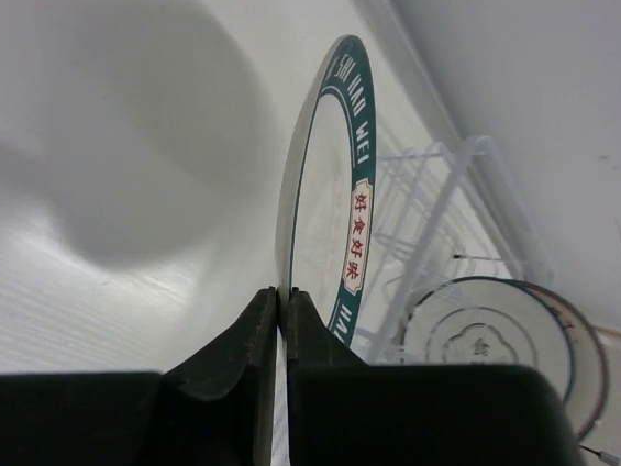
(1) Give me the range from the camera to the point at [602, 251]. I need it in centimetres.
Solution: 68.4 centimetres
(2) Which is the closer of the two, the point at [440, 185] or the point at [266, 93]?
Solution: The point at [266, 93]
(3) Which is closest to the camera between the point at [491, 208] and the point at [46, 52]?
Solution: The point at [46, 52]
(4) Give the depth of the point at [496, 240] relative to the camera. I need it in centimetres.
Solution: 67.4 centimetres
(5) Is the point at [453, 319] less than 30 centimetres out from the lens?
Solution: No
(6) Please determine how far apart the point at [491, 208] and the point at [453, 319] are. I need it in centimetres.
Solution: 21.6 centimetres
